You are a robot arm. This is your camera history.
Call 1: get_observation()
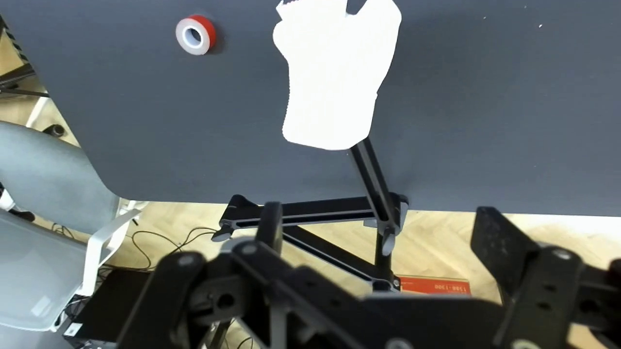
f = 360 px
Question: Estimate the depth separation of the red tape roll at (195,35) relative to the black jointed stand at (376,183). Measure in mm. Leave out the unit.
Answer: 167

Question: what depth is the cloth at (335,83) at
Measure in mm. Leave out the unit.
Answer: 306

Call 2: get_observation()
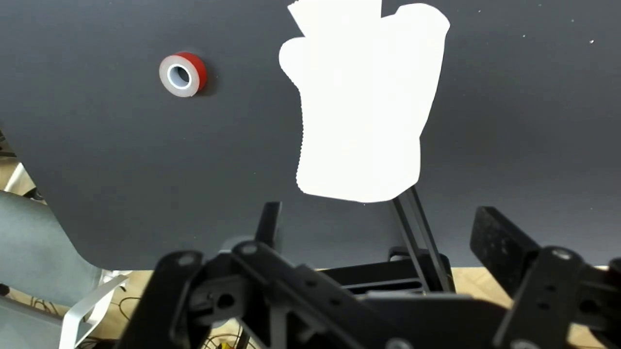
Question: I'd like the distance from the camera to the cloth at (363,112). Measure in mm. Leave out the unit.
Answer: 222

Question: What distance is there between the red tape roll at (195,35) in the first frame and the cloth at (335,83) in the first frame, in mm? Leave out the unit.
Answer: 325

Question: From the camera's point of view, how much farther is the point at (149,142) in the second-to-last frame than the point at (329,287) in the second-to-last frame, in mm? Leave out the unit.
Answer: 599

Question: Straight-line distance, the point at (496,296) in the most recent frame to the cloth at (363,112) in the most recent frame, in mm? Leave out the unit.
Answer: 1611

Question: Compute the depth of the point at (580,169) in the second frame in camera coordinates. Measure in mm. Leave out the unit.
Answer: 452

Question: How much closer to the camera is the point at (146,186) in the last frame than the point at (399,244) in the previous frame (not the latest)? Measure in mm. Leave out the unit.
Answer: 1181

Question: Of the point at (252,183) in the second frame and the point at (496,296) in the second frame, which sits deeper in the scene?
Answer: point at (496,296) in the second frame

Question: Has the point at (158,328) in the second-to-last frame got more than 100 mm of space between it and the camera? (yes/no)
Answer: no

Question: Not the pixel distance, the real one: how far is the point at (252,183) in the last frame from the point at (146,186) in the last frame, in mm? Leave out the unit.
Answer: 178

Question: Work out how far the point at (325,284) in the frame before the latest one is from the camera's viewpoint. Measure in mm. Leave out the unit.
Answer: 91

